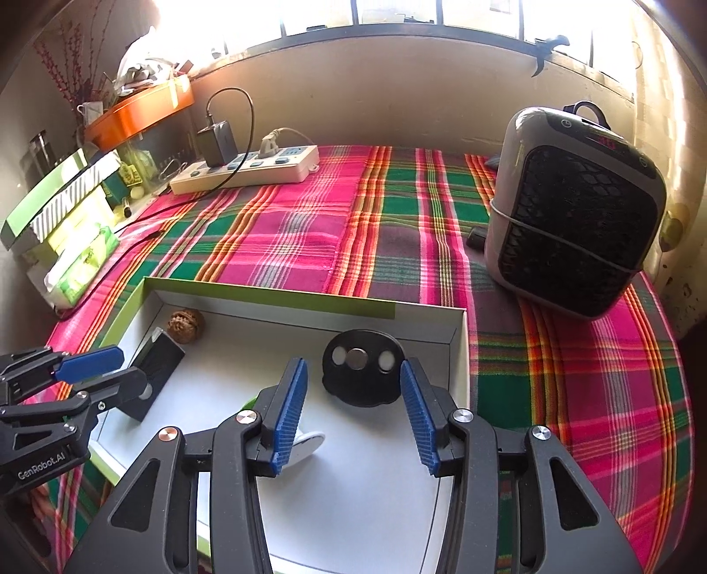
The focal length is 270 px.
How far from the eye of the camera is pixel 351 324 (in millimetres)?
160

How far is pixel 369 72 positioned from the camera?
340 mm

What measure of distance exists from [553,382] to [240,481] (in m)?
0.174

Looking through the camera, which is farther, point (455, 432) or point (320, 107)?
point (320, 107)

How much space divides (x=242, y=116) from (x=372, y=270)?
0.479 meters

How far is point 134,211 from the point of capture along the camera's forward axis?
14.81 inches

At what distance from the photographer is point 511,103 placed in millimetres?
304

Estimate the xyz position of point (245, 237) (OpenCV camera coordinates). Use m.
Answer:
(-0.104, -0.058, 0.250)

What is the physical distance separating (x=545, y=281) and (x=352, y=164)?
0.954 feet

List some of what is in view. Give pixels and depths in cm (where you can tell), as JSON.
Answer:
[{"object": "green-and-white suction knob", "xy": [304, 443]}, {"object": "power strip", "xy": [247, 167], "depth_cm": 32.1}, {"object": "walnut", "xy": [186, 324], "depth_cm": 16.0}, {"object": "grey heater", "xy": [574, 211], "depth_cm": 10.7}, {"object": "black round disc", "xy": [363, 366], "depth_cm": 12.8}]

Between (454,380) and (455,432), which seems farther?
(454,380)

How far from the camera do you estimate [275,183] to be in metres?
0.325

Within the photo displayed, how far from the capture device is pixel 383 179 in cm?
30.4

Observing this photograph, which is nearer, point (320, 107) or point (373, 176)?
point (373, 176)

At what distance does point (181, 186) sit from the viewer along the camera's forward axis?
0.356m

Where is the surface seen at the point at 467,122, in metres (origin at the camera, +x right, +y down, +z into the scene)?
(0.197, -0.295, 0.361)

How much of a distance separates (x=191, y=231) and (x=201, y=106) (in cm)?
38.8

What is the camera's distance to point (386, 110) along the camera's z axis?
38.7 centimetres
